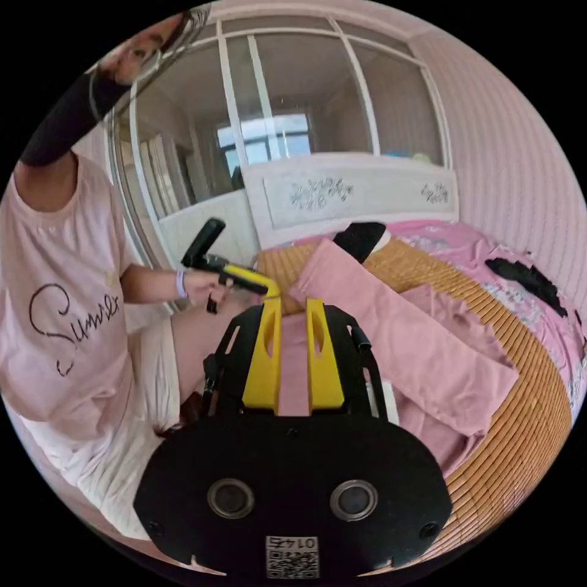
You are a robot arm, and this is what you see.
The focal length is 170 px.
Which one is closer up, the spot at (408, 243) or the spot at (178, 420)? the spot at (178, 420)
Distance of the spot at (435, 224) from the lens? 1179 millimeters
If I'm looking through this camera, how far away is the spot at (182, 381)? 368 millimeters
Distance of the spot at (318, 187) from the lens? 1059 millimeters
